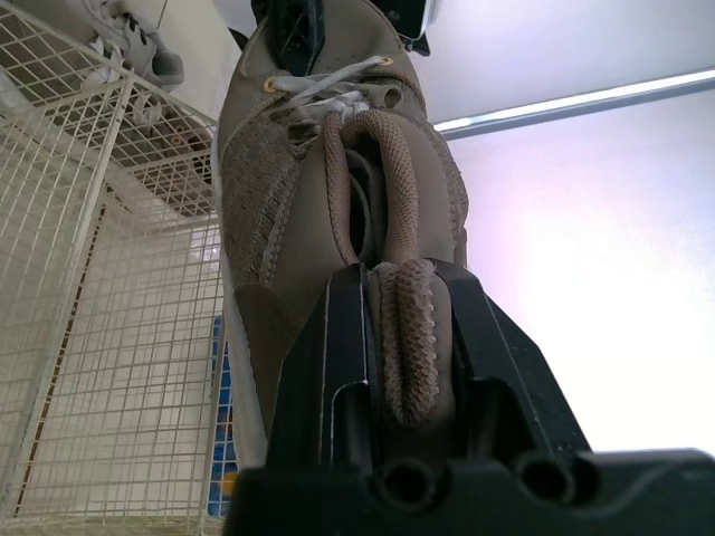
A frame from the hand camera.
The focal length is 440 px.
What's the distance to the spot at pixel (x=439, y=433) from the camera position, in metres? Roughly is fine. 0.06 metres
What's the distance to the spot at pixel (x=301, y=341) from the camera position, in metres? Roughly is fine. 0.07 metres
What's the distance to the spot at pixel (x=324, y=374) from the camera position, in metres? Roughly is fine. 0.06 metres
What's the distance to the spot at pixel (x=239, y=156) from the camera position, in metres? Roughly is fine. 0.14 metres
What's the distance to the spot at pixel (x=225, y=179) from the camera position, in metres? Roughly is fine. 0.14 metres
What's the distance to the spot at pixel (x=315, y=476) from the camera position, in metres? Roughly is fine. 0.05 metres
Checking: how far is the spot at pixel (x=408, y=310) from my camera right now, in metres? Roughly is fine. 0.07 metres
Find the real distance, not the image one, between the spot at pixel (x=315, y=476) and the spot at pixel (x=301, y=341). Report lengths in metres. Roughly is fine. 0.02 metres
